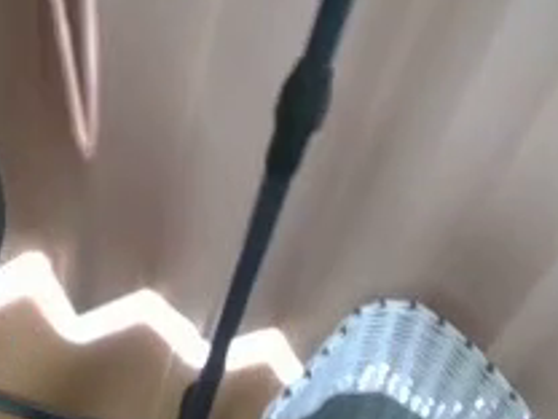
[request] Please compare the spot at 288,267 and the spot at 473,409 and say which is nearer to the camera. Answer in a sentence.
[reply] It's the spot at 473,409.
[request] How much distance separates the camera from the spot at 202,175? Tell me briefly.
[reply] Roughly 998 millimetres from the viewpoint.
[request] What is the distance between the camera and the spot at 38,17? Tell me briefly.
[reply] Depth: 812 millimetres.
